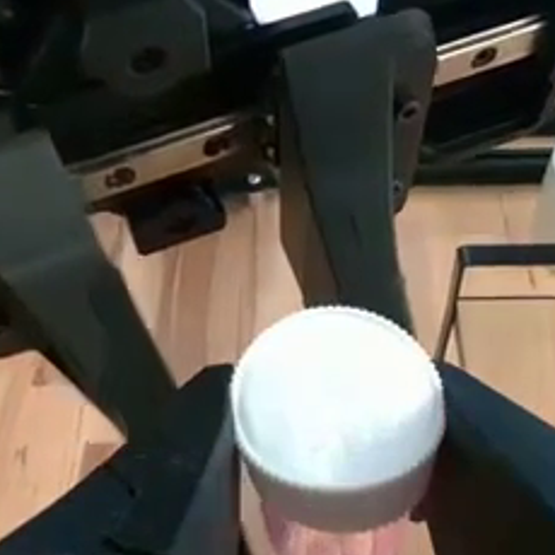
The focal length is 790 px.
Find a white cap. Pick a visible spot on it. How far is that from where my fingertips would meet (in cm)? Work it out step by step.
Where the fingertips would meet: at (334, 396), depth ≈ 10.9 cm
White cap: at (336, 384), depth ≈ 9.4 cm
Ahead = object depth − fingertip depth = 9.4 − 10.9 = -1.5 cm
Right of the fingertips ≈ -0.1 cm
Down from the fingertips ≈ -0.4 cm
Straight-line distance = √(ahead² + right² + down²) = √((-1.5)² + (-0.1)² + (-0.4)²) = 1.6 cm
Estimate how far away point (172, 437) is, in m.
0.081
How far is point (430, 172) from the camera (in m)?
0.607
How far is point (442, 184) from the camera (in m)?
0.611
